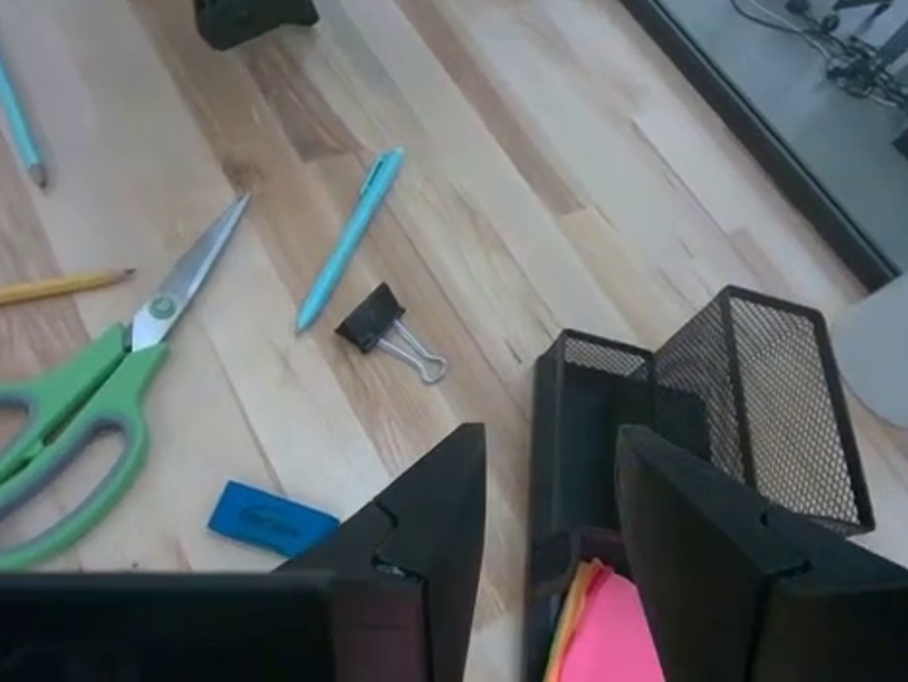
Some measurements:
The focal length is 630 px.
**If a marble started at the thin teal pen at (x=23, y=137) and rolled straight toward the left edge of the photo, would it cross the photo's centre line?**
no

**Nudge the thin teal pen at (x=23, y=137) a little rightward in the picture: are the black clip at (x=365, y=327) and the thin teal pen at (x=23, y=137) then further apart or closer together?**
closer together

